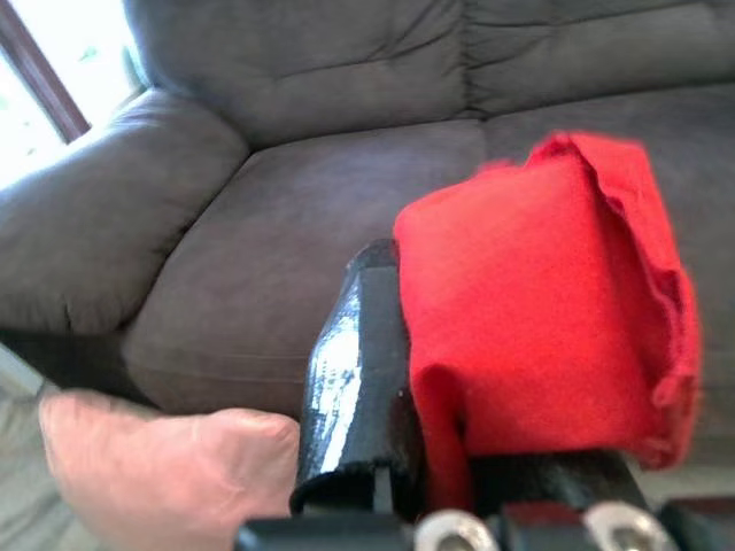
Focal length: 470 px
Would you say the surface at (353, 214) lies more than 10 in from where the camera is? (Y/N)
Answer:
Y
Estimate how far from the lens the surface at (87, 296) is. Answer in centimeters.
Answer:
Roughly 56.3 cm
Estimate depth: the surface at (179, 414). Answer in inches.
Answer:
Roughly 25.7 in
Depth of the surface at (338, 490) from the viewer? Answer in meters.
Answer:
Roughly 0.070 m
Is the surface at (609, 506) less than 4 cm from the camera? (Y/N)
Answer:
N
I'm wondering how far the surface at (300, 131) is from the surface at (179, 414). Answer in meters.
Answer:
Roughly 0.543 m
